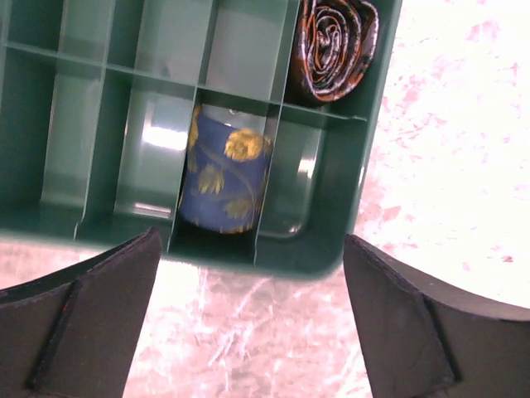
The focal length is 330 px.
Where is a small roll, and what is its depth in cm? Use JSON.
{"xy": [228, 159], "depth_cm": 19.1}
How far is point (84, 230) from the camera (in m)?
0.220
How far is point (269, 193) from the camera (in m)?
0.301
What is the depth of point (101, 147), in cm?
23.1
